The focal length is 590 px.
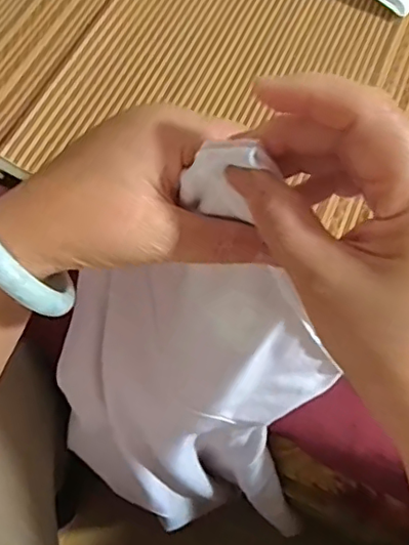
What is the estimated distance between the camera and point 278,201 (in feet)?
0.76

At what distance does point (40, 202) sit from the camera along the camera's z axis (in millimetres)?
269

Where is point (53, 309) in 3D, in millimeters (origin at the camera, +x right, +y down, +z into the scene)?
(-71, 17, 288)

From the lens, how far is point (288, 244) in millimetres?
229

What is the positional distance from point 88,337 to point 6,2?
13.50 inches

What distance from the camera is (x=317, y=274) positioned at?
223mm

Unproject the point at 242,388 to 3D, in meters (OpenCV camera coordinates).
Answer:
(0.025, 0.072, 0.379)

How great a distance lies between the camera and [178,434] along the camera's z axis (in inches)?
16.09

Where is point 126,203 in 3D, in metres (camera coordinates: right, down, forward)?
(-0.034, -0.031, 0.262)

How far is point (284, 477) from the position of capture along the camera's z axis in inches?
21.77

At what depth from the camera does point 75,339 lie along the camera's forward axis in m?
0.42

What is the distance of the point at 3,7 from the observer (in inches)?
21.48

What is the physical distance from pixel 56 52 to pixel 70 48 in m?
0.01

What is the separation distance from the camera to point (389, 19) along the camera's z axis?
53.7 cm

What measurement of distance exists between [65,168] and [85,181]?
0.01 m
